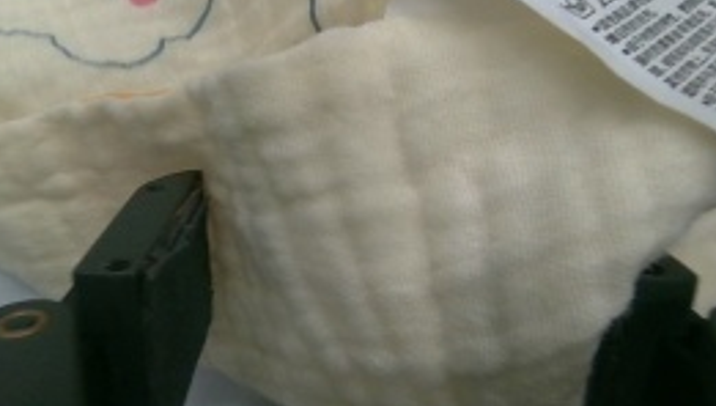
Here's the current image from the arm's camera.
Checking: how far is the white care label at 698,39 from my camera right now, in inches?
Roughly 3.3 inches.

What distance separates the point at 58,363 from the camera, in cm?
6.2 centimeters or so.

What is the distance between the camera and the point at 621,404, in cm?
Looks like 8.2 centimeters.

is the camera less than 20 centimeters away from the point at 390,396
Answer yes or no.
Yes

